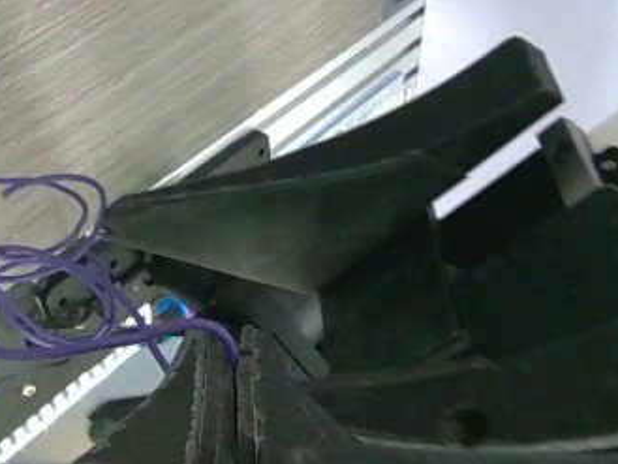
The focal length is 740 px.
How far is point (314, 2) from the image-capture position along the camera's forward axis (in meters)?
0.515

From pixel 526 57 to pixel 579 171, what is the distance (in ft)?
0.099

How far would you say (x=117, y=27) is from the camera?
382mm

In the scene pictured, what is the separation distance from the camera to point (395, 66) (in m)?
0.651

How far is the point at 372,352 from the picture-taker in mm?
208

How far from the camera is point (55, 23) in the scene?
35.1 cm

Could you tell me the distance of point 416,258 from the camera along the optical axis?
0.676 feet

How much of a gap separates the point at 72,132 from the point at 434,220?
0.817 ft

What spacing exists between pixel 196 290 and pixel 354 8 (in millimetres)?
252

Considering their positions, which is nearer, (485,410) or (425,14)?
(485,410)

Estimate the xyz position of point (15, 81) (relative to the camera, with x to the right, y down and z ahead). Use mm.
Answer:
(-142, -73, 347)

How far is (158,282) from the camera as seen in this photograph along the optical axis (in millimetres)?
477

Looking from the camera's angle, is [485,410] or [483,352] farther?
[483,352]

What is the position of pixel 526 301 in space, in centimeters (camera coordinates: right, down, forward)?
(5.1, 1.6, 17.7)

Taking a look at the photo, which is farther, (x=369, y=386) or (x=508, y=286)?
(x=508, y=286)

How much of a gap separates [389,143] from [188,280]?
286mm

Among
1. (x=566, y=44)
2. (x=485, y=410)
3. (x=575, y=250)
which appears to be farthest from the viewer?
(x=566, y=44)

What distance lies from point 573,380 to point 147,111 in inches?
13.17

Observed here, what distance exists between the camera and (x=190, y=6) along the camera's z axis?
0.420m

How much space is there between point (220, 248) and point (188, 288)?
0.257 m

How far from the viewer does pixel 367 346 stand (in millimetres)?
210

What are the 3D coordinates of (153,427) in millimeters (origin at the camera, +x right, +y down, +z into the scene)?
(-19, 23, 87)

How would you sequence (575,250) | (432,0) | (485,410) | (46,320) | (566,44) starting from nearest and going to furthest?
(485,410), (575,250), (46,320), (566,44), (432,0)
